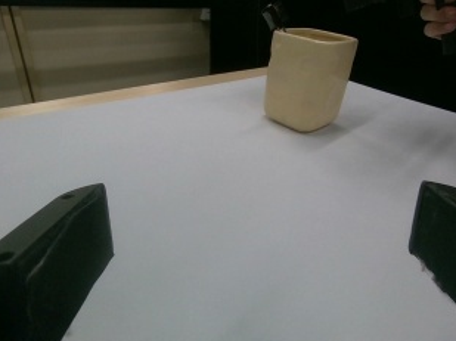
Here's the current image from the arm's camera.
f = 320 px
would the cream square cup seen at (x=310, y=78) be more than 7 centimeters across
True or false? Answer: true
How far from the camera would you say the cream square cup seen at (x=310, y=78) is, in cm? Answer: 35.9
